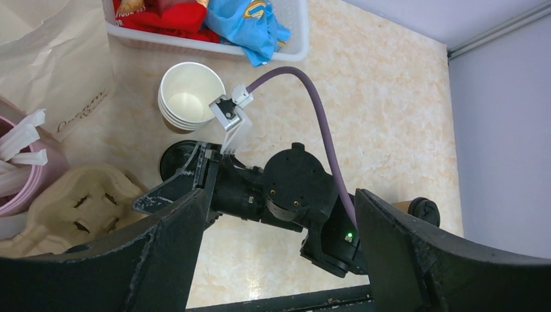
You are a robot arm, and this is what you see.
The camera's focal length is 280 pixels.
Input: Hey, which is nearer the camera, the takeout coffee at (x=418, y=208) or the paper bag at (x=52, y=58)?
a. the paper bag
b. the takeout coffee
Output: a. the paper bag
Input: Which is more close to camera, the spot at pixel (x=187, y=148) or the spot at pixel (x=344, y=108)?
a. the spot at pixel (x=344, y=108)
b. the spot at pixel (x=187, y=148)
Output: b. the spot at pixel (x=187, y=148)
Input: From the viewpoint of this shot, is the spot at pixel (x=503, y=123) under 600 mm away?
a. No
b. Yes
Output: a. No
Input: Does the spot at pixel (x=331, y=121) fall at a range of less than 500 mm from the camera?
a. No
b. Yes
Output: a. No
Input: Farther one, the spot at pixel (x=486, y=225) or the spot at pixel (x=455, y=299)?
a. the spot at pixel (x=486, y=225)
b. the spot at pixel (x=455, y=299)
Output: a. the spot at pixel (x=486, y=225)
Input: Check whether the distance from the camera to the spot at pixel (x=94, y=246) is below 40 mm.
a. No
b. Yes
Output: a. No
